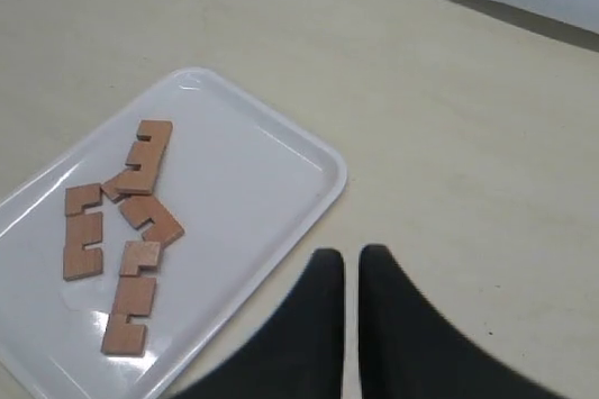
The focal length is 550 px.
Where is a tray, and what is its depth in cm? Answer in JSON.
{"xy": [247, 180], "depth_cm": 44.5}
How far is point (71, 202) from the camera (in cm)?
42.3
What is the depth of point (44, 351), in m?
0.364
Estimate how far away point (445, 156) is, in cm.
46.8
